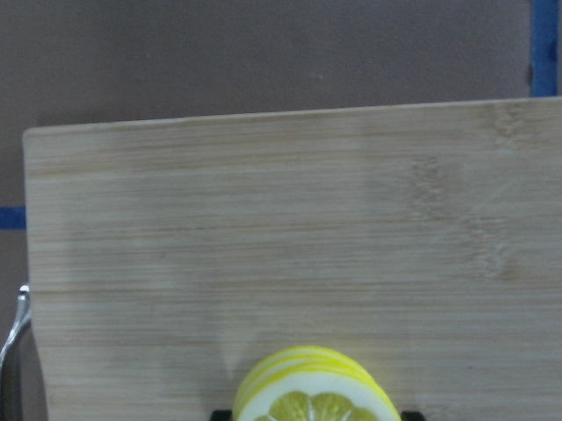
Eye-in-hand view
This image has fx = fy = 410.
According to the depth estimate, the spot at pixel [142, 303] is 0.166 m from the camera.
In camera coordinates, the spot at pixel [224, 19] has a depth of 0.172 m.
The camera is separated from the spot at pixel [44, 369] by 0.170 m.
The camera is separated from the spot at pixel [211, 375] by 0.165 m.
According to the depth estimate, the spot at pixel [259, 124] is 0.160 m from the camera.
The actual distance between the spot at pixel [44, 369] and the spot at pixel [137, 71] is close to 0.133 m.
